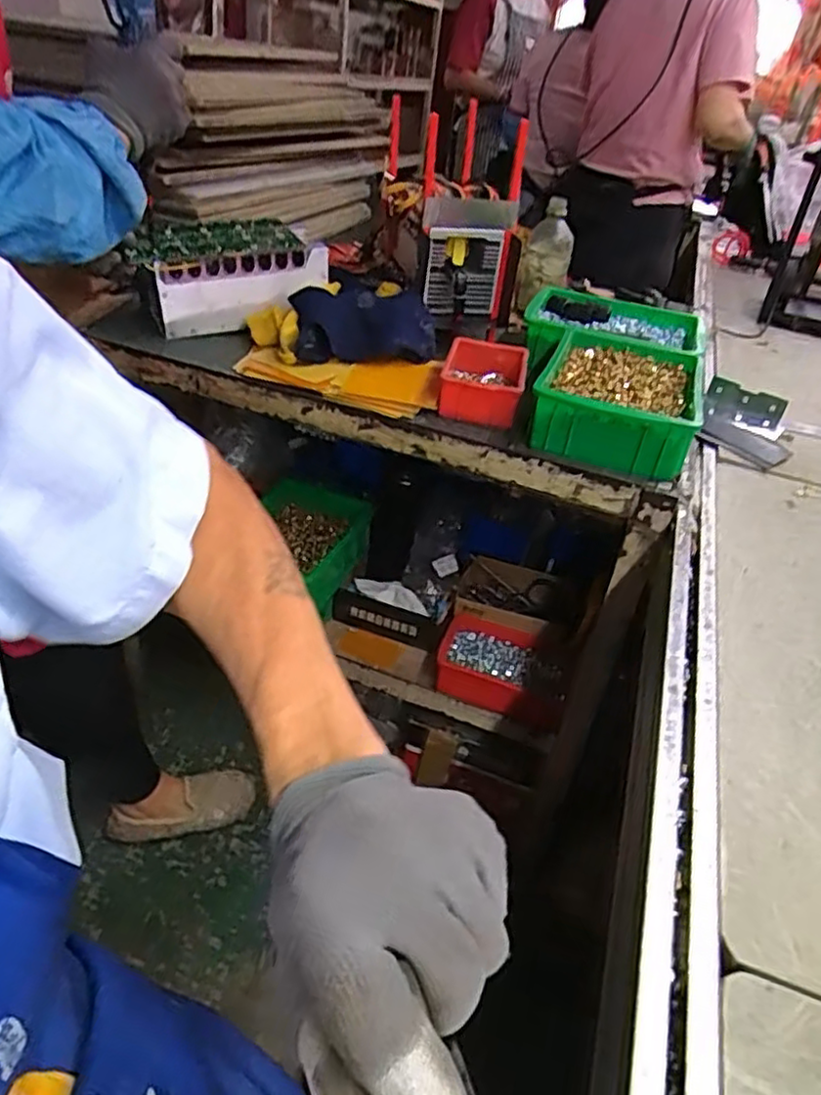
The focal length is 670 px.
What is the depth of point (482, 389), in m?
0.811
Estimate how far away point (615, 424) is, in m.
0.778
